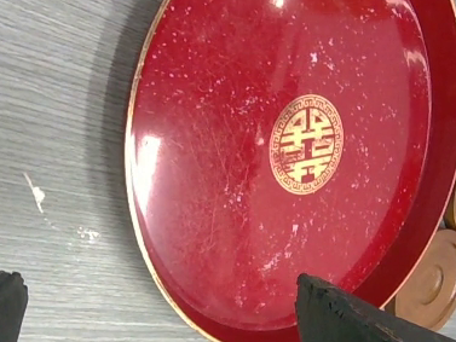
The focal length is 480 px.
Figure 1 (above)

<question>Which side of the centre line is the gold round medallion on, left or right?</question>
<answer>Right.</answer>
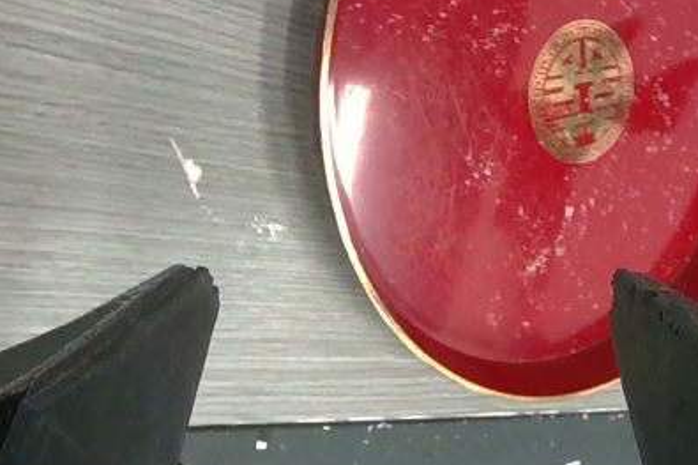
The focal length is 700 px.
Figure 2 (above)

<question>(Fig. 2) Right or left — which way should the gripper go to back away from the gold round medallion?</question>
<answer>Left.</answer>
